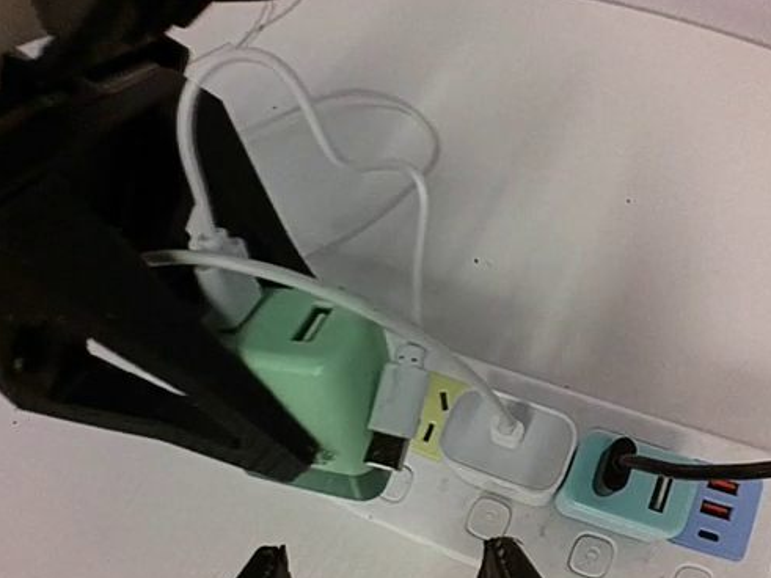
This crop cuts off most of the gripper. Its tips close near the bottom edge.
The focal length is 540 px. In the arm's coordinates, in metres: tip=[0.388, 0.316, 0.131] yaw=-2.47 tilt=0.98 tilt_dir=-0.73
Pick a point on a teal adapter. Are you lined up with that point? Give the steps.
Teal adapter: pixel (652, 508)
Where the gripper would land if lowered straight down: (463, 567)
Offset right in the picture ≈ 0.066 m
Offset up in the picture ≈ 0.011 m
Picture right, in the arm's axes = (cos(yaw), sin(yaw)) = (cos(-2.47), sin(-2.47)) = (-0.783, -0.622)
Picture up, in the arm's axes = (-sin(yaw), cos(yaw)) = (0.622, -0.783)
Move = offset right · picture right + offset up · picture up = 0.066 · (-0.783, -0.622) + 0.011 · (0.622, -0.783) = (-0.045, -0.050) m
Goal = tip + move = (0.388, 0.316) + (-0.045, -0.050) = (0.343, 0.266) m
Length of the move = √((-0.045)² + (-0.050)²) = 0.067 m
Lined up (within 0.02 m)? 0.067 ≥ 0.02, so no
